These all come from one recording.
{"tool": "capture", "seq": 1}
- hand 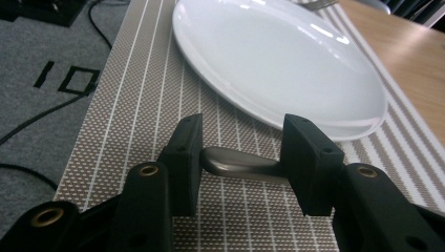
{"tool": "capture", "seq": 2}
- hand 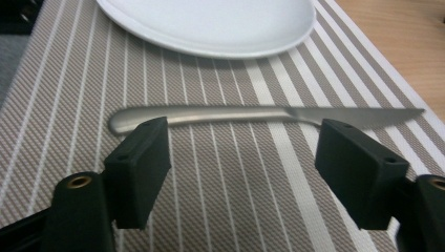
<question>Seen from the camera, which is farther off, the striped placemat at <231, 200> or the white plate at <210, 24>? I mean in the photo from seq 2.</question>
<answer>white plate</answer>
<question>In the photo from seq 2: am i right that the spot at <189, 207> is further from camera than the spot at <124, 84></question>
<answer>No</answer>
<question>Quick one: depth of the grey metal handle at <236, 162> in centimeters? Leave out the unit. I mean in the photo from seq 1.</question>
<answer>10.2</answer>
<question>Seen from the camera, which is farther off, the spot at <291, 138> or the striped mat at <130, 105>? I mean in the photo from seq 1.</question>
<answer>striped mat at <130, 105></answer>
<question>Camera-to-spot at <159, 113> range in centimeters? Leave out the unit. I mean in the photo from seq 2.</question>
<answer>14.1</answer>
